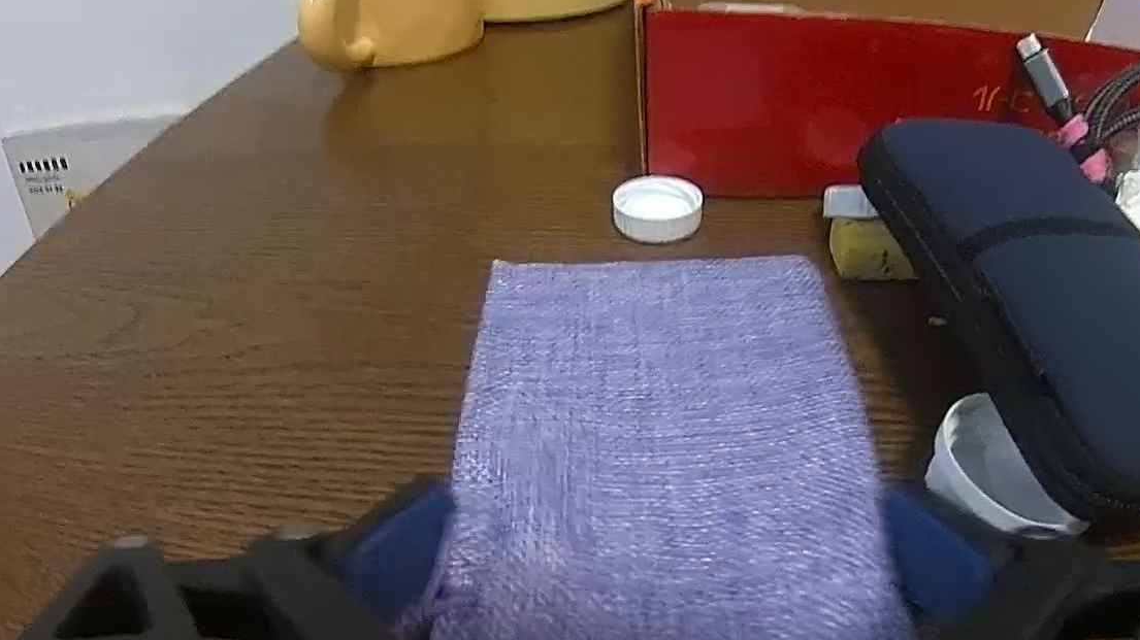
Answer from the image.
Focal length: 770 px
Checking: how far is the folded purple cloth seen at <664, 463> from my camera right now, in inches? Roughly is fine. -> Around 7 in.
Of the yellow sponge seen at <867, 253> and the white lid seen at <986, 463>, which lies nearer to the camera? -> The white lid.
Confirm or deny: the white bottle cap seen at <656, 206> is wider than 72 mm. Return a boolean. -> False
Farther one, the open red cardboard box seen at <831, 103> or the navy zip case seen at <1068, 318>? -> The open red cardboard box.
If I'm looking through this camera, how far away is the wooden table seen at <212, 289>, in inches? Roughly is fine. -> Around 9 in.
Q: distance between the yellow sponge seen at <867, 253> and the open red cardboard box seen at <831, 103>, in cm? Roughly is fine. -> Around 6 cm.
